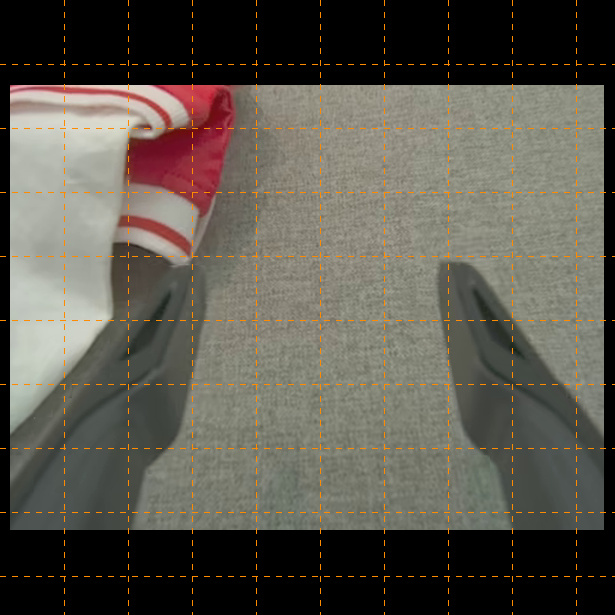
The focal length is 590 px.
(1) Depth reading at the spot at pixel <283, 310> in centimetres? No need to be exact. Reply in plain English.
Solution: Around 17 cm.
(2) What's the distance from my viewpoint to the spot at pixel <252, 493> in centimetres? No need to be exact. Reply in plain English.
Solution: 15 cm.
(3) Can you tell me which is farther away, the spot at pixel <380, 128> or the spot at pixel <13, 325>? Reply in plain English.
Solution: The spot at pixel <380, 128> sits farther back.
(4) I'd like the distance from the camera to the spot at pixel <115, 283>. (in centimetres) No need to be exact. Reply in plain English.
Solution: It's about 19 cm away.
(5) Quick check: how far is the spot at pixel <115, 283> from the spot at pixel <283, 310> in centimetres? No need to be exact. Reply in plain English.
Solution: roughly 6 cm
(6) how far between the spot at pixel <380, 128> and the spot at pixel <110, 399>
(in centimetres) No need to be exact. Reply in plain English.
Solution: Just about 16 cm.
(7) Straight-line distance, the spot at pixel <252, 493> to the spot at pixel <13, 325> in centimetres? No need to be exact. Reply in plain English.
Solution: Looks like 8 cm.
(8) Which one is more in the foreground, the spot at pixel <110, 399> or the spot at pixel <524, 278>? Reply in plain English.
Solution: It's the spot at pixel <110, 399>.
